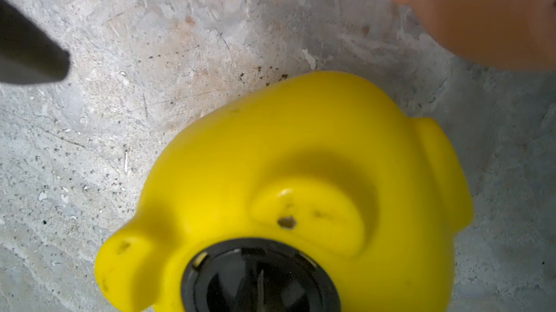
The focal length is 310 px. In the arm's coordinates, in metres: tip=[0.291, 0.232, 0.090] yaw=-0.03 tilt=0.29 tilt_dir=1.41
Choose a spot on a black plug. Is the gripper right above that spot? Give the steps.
Black plug: pixel (218, 292)
Spot straight below the gripper: (247, 181)
Gap right in the picture ≈ -0.011 m
Gap up in the picture ≈ 0.002 m
Picture right, in the arm's axes = (cos(yaw), sin(yaw)) = (cos(-0.03), sin(-0.03)) = (1.000, -0.030)
Picture up, in the arm's axes = (-sin(yaw), cos(yaw)) = (0.030, 1.000)
Move = gap right × picture right + gap up × picture up = -0.011 × (1.000, -0.030) + 0.002 × (0.030, 1.000) = (-0.011, 0.002) m
Target = tip + move = (0.291, 0.232) + (-0.011, 0.002) = (0.280, 0.234) m
Length of the move = √((-0.011)² + 0.002²) = 0.011 m
Lined up (within 0.02 m)? 0.011 < 0.02, so yes
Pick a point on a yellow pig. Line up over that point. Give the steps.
Yellow pig: pixel (281, 178)
Spot straight below the gripper: (247, 181)
Gap right in the picture ≈ 0.006 m
Gap up in the picture ≈ 0.039 m
Picture right, in the arm's axes = (cos(yaw), sin(yaw)) = (cos(-0.03), sin(-0.03)) = (1.000, -0.030)
Picture up, in the arm's axes = (-sin(yaw), cos(yaw)) = (0.030, 1.000)
Move = gap right × picture right + gap up × picture up = 0.006 × (1.000, -0.030) + 0.039 × (0.030, 1.000) = (0.007, 0.039) m
Target = tip + move = (0.291, 0.232) + (0.007, 0.039) = (0.298, 0.271) m
Length of the move = √(0.007² + 0.039²) = 0.040 m
Lined up before the move (within 0.02 m)? 0.040 ≥ 0.02, so no
